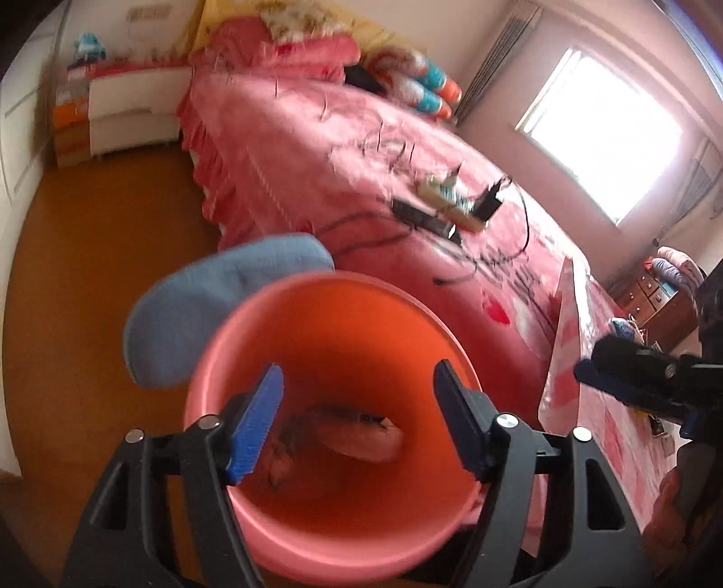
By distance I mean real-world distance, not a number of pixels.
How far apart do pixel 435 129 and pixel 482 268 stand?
1.42 m

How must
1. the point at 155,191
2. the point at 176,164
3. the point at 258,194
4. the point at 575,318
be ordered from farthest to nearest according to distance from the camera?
the point at 176,164, the point at 155,191, the point at 258,194, the point at 575,318

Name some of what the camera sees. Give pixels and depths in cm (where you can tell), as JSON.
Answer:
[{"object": "pink plastic bin", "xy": [311, 534]}, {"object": "wooden floor", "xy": [90, 253]}, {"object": "blue cushion", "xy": [216, 307], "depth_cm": 21.4}]

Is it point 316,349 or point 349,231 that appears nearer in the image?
point 316,349

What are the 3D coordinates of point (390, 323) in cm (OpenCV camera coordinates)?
(3.0, 2.5, 24.8)

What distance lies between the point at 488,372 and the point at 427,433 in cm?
10.5

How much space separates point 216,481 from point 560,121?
323.4cm

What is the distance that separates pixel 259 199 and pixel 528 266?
23.33 inches

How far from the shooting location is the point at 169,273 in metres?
0.68

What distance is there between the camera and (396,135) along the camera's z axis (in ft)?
2.74

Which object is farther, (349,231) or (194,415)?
(349,231)

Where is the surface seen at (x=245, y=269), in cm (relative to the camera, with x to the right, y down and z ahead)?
(-10.0, -2.3, 23.3)

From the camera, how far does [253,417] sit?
0.306 ft

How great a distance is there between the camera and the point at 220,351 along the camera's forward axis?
13.9 centimetres

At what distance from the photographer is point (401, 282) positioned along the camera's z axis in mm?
338

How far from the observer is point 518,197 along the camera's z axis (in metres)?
1.12

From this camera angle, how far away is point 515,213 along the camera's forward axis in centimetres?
81.9

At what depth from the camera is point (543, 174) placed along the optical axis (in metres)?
2.06
